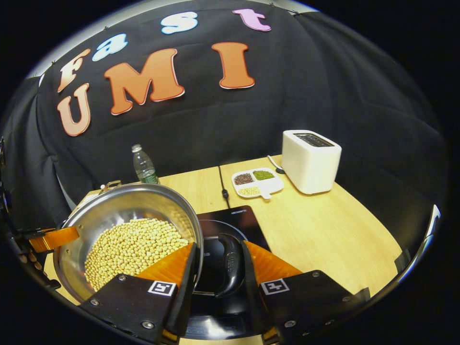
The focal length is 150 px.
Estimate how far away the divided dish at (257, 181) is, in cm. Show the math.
Physical span ≈ 16.7 cm
Edge pixels: (234, 188), (282, 180)
Apparent span = √((282 − 234)² + (188 − 180)²) = 49 px
Distance from the camera = focal length × physical span / apparent span = 150 × 16.7 / 49 = 51.1 cm
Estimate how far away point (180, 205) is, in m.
0.221
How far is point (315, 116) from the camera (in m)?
0.655
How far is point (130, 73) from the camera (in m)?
0.469
